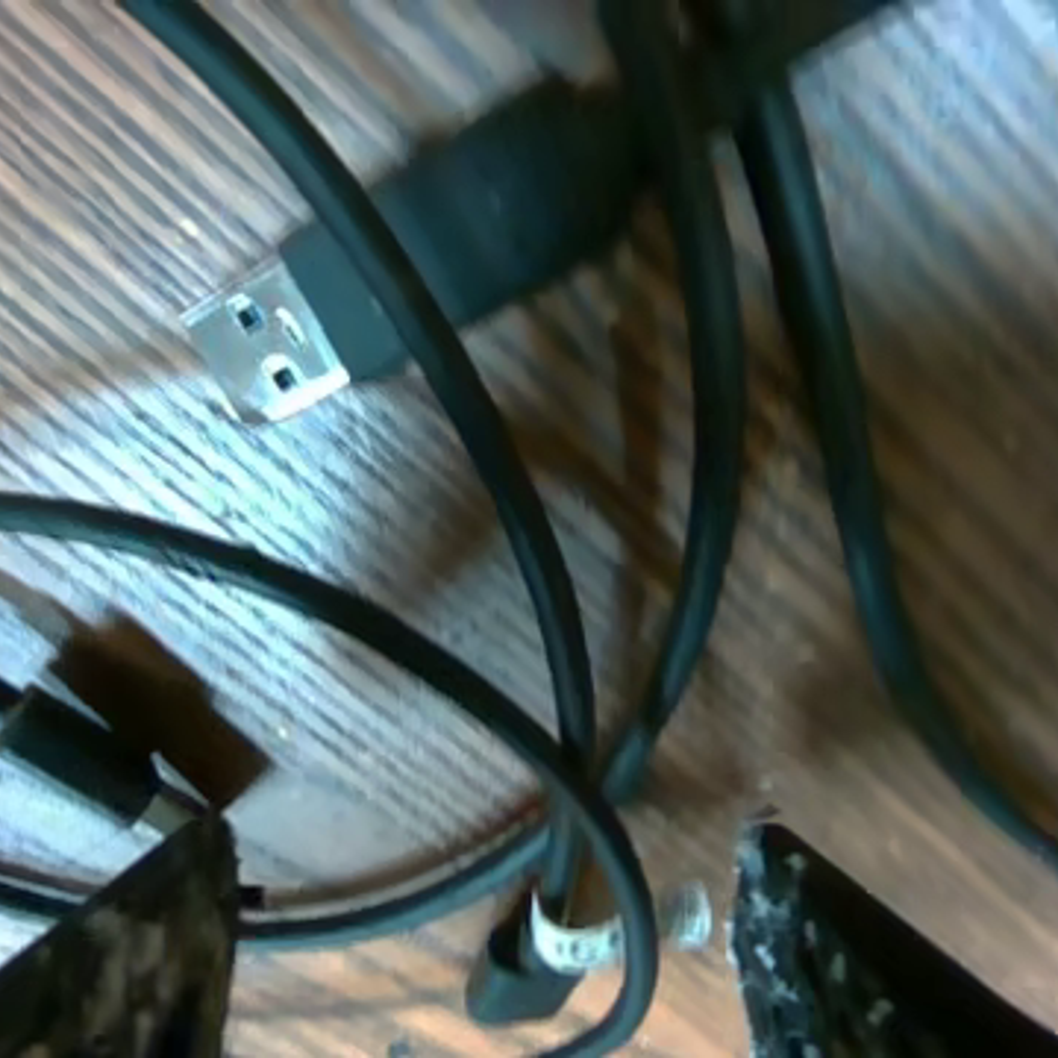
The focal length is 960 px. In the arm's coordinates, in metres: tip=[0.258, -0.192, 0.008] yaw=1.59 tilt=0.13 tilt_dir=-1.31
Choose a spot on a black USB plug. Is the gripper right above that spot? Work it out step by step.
Black USB plug: pixel (506, 204)
Spot straight below the gripper: (505, 753)
Error right in the image ≈ 0.000 m
Error up in the image ≈ 0.062 m
Image right, in the arm's axes = (cos(yaw), sin(yaw)) = (cos(1.59), sin(1.59)) = (-0.019, 1.000)
Image up, in the arm's axes = (-sin(yaw), cos(yaw)) = (-1.000, -0.019)
Move = error right · image right + error up · image up = 0.000 · (-0.019, 1.000) + 0.062 · (-1.000, -0.019) = (-0.062, -0.001) m
Goal = tip + move = (0.258, -0.192) + (-0.062, -0.001) = (0.196, -0.193) m
Length of the move = √((-0.062)² + (-0.001)²) = 0.062 m
Lined up (within 0.02 m)? 0.062 ≥ 0.02, so no
